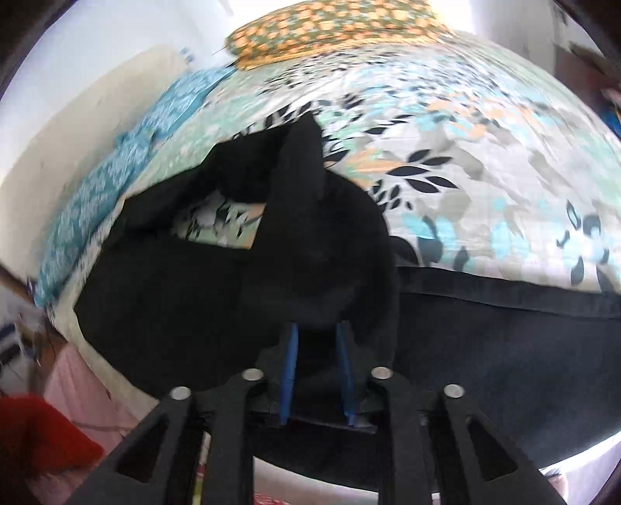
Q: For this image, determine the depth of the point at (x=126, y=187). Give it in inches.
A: Looks like 23.6 in.
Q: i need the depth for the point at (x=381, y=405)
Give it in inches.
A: Maybe 2.5 in.
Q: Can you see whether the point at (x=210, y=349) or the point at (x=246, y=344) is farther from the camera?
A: The point at (x=210, y=349) is further away.
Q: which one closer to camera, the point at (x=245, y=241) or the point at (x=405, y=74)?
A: Closer: the point at (x=245, y=241)
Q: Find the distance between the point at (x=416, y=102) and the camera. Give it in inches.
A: 11.7 in, roughly.
